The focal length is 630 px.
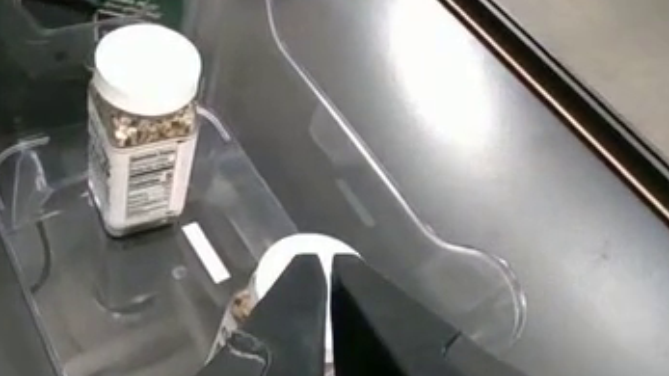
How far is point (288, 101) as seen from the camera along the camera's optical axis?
34.3cm

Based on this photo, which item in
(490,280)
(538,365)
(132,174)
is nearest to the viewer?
(490,280)

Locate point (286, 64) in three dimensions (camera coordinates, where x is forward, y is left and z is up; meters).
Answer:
(0.335, 0.026, 0.066)

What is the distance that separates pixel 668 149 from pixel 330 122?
2.000 m

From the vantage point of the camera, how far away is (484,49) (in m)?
0.548

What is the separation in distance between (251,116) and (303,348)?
31.8 cm

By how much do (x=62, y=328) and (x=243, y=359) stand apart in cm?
26.2

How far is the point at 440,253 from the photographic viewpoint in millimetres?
281

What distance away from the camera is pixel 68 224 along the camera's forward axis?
0.328m

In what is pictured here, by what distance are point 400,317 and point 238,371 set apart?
0.024 m

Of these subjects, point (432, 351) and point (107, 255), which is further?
point (107, 255)

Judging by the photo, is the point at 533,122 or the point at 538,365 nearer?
the point at 538,365

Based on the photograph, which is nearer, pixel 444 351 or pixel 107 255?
pixel 444 351

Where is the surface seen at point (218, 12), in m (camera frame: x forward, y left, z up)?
(0.351, 0.066, 0.099)

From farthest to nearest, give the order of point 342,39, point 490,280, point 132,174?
point 342,39 → point 132,174 → point 490,280

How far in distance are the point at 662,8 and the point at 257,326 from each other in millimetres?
2972

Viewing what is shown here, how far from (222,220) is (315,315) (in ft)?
0.935

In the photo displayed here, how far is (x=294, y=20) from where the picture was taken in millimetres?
500

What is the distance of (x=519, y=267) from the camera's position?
40.6 cm

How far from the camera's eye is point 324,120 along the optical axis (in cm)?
32.2

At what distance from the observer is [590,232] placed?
44.6cm

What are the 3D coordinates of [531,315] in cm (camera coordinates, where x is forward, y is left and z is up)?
(38.6, -11.6, -7.6)

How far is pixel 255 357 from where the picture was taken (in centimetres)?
6.8
